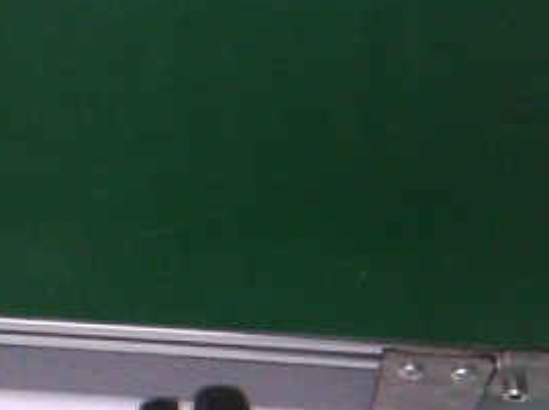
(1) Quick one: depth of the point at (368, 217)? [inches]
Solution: 13.3 inches
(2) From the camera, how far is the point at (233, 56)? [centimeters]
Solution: 37.0 centimeters
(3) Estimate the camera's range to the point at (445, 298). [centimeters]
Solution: 32.2 centimeters
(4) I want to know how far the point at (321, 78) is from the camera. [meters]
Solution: 0.365 meters
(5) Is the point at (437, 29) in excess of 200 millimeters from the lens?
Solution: yes
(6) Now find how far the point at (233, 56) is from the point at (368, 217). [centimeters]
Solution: 8.1 centimeters
